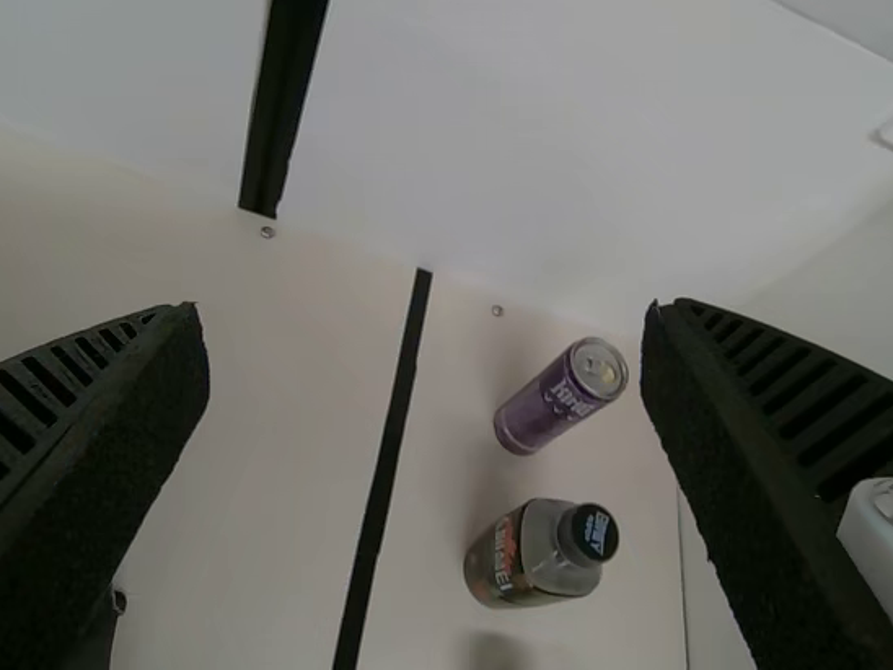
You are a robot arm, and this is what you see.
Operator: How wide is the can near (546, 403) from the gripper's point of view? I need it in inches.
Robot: Just about 2 in.
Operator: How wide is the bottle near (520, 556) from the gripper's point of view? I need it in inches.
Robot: Just about 3 in.
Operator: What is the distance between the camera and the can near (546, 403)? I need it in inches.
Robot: Around 22 in.
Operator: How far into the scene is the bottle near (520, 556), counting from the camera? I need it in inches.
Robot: It's 18 in away.
